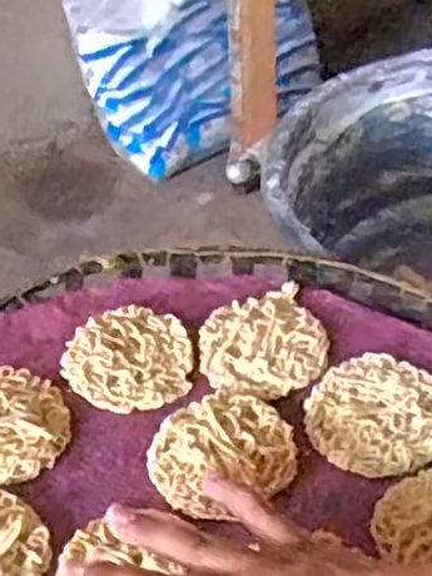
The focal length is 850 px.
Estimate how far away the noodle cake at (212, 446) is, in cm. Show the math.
Endpoints: (146, 454), (298, 454)
True size ≈ 8.2 cm
Size in pixels = 298 - 146 = 152 px
Distance = focal length · true size / size in pixels = 850 · 8.2 / 152 = 45.9 cm
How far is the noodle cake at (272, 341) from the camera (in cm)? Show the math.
Endpoints: (198, 342), (330, 342)
True size ≈ 8.0 cm
Size in pixels = 330 - 198 = 132 px
Distance = focal length · true size / size in pixels = 850 · 8.0 / 132 = 51.5 cm
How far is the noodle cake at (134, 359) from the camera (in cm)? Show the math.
Endpoints: (59, 362), (194, 362)
True size ≈ 8.2 cm
Size in pixels = 194 - 59 = 135 px
Distance = focal length · true size / size in pixels = 850 · 8.2 / 135 = 51.6 cm
